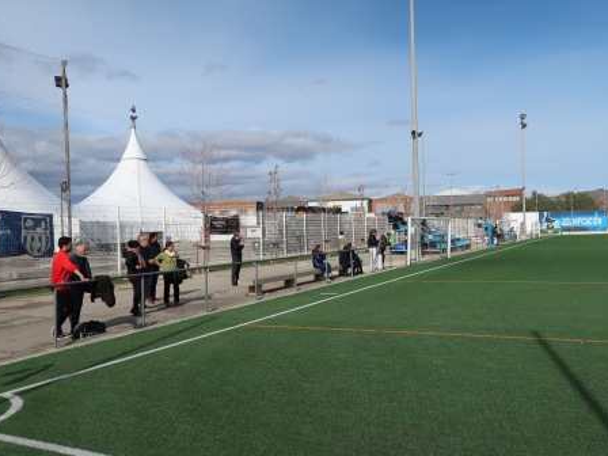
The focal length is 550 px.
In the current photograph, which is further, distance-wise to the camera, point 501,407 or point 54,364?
point 54,364

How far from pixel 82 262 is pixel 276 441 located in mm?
6610

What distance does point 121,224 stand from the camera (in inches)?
818

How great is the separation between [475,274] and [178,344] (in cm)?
1217

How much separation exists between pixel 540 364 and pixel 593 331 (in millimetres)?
2351

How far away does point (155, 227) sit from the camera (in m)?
21.6

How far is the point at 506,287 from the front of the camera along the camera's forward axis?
14.0 metres

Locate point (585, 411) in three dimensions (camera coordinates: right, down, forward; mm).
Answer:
(2401, 1568, 4591)

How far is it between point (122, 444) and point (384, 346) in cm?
398

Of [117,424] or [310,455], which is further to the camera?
[117,424]

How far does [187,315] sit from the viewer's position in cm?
1116

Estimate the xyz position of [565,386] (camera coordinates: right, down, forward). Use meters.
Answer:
(2.59, 1.57, 5.34)

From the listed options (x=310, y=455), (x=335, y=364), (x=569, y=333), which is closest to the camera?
(x=310, y=455)

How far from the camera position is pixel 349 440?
4185mm

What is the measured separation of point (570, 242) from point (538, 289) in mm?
35987

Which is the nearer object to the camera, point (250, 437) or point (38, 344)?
point (250, 437)

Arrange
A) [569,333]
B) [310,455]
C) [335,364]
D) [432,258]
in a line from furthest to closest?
[432,258], [569,333], [335,364], [310,455]

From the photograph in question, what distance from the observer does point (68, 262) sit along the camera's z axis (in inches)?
349

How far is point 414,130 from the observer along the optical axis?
22.8 m

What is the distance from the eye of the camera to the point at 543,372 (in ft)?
19.2

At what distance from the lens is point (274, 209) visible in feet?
173

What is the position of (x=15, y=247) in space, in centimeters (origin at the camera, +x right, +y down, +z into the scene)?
(-846, 58, 1651)

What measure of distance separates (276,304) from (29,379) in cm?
620
